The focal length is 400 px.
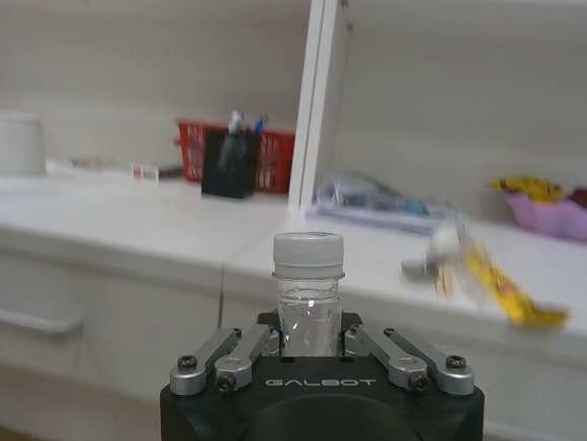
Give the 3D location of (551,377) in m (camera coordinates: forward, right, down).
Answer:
(0.294, 0.191, 0.116)

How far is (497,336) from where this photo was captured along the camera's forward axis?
0.297 metres

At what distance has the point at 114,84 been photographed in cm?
93.5

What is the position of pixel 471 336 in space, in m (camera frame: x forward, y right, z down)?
(0.301, 0.134, 0.088)

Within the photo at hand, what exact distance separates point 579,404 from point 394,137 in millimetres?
615

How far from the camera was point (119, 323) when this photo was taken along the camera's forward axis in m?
0.363

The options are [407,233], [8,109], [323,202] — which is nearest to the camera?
[407,233]

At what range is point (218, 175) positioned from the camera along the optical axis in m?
0.634

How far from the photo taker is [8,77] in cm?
98.8

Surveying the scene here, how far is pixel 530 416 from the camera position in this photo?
30.2cm

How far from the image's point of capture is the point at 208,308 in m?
0.341

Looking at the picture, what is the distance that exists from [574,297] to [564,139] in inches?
20.63

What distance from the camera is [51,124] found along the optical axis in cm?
98.7

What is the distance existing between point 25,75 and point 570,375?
120.2 cm

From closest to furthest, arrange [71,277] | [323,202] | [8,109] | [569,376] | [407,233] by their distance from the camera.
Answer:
1. [569,376]
2. [71,277]
3. [407,233]
4. [323,202]
5. [8,109]

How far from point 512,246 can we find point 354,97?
0.434 meters

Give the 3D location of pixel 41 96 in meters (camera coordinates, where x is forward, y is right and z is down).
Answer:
(0.979, -0.623, -0.306)

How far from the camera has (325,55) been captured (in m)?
0.604

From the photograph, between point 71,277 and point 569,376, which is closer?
point 569,376

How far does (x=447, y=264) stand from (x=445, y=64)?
1.795 feet

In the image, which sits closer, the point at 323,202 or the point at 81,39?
the point at 323,202

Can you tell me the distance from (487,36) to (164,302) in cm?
70.3

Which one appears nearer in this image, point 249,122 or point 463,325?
point 463,325
